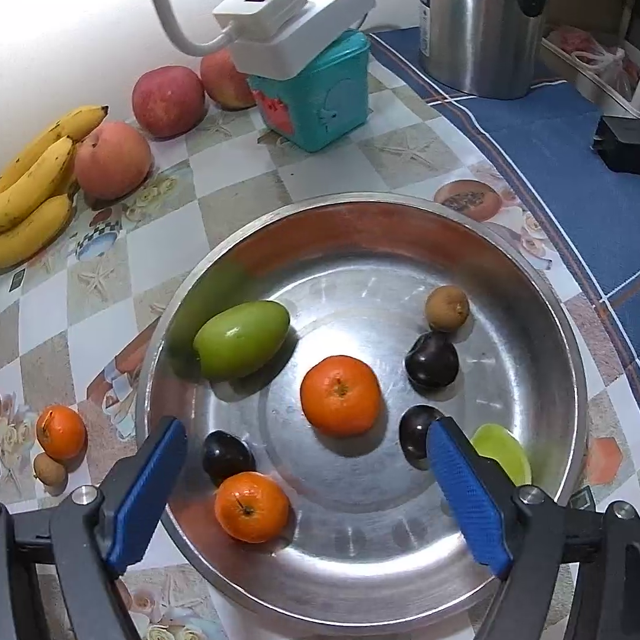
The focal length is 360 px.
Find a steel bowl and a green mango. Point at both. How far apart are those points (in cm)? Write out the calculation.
Steel bowl: pixel (372, 555), depth ≈ 16.2 cm
Green mango: pixel (241, 338), depth ≈ 18.6 cm
Gap in the image plane ≈ 13.3 cm
Depth gap = 18.6 − 16.2 = 2.4 cm
Total distance = √(gap in the image plane² + depth gap²) = √(13.3² + 2.4²) = 13.5 cm
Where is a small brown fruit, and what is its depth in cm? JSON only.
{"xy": [448, 306], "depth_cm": 18.1}
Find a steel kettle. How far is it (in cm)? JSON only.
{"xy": [461, 50], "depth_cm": 24.2}
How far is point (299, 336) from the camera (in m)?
0.213
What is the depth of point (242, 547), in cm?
16.4
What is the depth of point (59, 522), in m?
0.056
